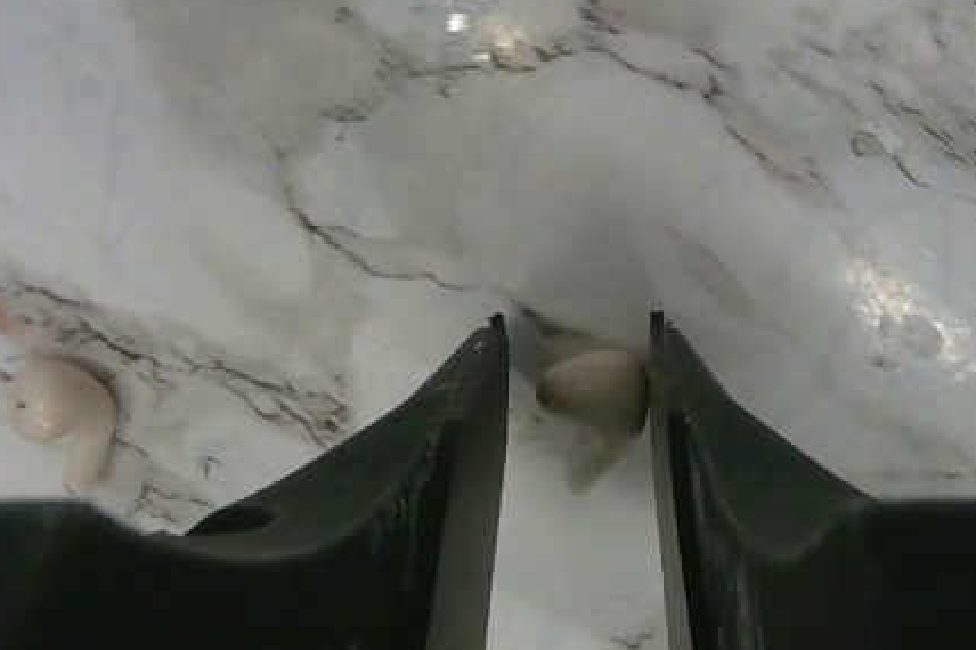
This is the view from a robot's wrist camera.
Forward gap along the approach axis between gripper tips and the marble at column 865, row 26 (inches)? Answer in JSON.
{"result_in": 0.9}
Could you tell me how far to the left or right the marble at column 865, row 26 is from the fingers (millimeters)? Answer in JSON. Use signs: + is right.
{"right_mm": 42}
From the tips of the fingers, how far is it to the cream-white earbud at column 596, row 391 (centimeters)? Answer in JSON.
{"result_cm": 0.8}
